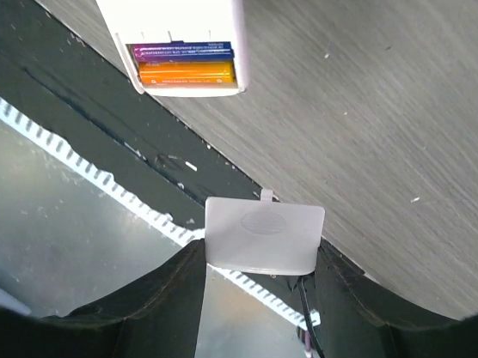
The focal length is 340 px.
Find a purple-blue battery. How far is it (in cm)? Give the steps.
Position in the image: (176, 51)
Endpoints: (133, 53), (232, 50)
Size in the image = √((232 − 133)² + (53 − 50)²) = 99 px
True size ≈ 4.2 cm
Distance = focal length × true size ÷ size in the image = 340 × 4.2 ÷ 99 = 14.4 cm
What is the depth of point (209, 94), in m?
0.151
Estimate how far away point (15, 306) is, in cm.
49.2
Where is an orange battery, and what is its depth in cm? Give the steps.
Position in the image: (168, 72)
Endpoints: (139, 73), (233, 71)
Size in the image = √((233 − 139)² + (73 − 71)²) = 94 px
True size ≈ 4.2 cm
Distance = focal length × true size ÷ size in the image = 340 × 4.2 ÷ 94 = 15.2 cm
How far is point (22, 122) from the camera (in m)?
0.330
